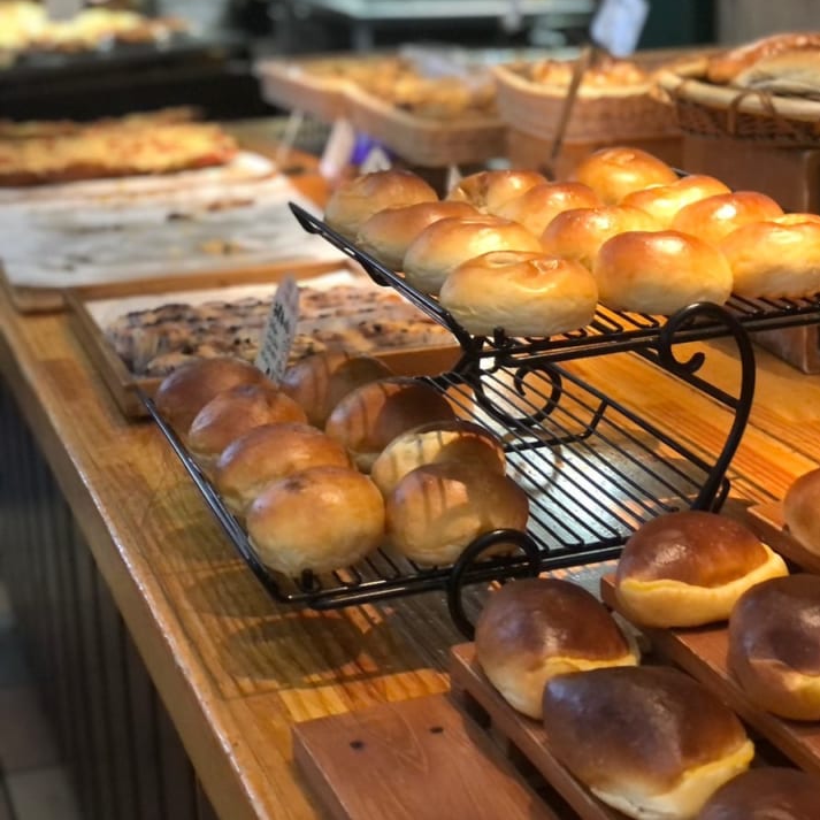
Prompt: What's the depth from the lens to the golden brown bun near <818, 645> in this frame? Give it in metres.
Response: 1.14 m

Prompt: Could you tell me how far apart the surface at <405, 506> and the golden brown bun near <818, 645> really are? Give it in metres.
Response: 0.30 m

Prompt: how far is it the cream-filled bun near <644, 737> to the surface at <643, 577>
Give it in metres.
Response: 0.15 m

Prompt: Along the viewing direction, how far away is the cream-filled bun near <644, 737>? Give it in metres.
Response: 1.10 m

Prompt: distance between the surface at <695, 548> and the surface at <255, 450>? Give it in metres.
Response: 0.31 m

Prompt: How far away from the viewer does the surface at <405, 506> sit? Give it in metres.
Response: 1.34 m

